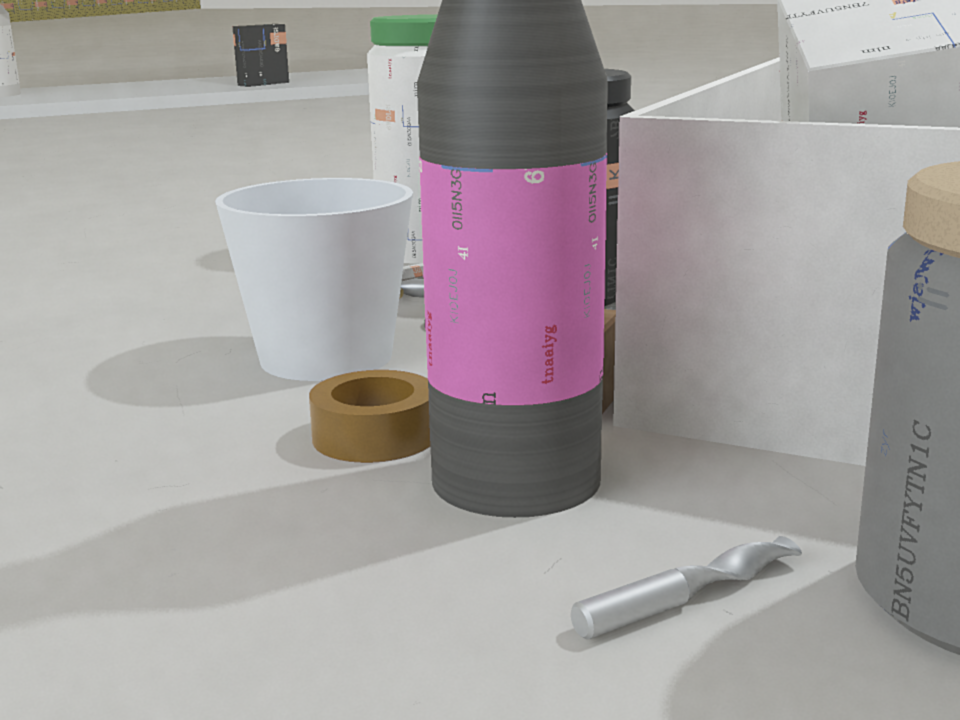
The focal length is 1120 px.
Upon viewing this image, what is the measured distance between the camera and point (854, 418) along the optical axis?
40.0 centimetres

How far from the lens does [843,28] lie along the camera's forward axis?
397 mm

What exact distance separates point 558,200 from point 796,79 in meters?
0.126

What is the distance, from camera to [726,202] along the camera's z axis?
396 millimetres

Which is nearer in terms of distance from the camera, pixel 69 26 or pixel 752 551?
pixel 752 551

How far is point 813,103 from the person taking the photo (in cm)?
38.7

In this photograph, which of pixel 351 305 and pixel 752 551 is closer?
pixel 752 551

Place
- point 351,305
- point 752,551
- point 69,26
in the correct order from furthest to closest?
point 69,26
point 351,305
point 752,551

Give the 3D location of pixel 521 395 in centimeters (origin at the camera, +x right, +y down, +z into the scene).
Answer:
(1.3, 1.1, 35.7)

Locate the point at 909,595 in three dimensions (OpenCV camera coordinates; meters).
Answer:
(0.112, 0.062, 0.294)

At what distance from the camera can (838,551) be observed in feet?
1.135

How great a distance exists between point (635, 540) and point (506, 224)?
107mm

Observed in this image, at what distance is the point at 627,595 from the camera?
306 mm

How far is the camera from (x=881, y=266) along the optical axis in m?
0.380

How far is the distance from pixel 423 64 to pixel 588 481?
0.481 ft

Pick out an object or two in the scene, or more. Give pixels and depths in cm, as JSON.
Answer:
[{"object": "cup", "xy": [319, 271], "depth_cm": 47.4}]

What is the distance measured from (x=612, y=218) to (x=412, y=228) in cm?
13.7

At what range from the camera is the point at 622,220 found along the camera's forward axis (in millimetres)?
415
